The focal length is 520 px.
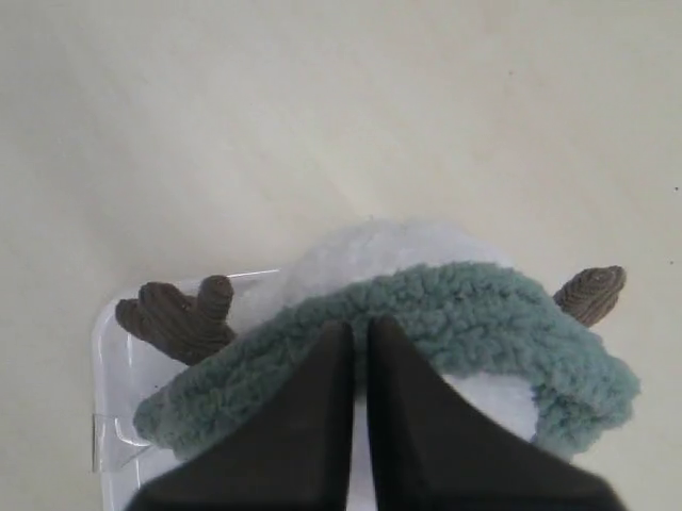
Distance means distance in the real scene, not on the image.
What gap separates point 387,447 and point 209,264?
10.51 inches

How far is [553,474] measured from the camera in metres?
0.057

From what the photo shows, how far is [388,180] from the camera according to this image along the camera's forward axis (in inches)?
13.84

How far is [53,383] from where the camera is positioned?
12.43 inches

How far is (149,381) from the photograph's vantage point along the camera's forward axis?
0.323m

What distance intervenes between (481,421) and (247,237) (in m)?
0.276

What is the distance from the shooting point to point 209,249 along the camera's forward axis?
0.333 m

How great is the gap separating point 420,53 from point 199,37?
0.150 m

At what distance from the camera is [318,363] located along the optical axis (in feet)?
0.305

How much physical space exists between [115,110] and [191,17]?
0.081 metres

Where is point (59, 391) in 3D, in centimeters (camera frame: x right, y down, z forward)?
(-16.7, 9.4, 31.6)

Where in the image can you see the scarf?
[469, 303]

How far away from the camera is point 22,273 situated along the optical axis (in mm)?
321

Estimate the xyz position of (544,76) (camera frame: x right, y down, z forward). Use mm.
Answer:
(144, -112, 374)

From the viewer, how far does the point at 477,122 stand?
36.4cm
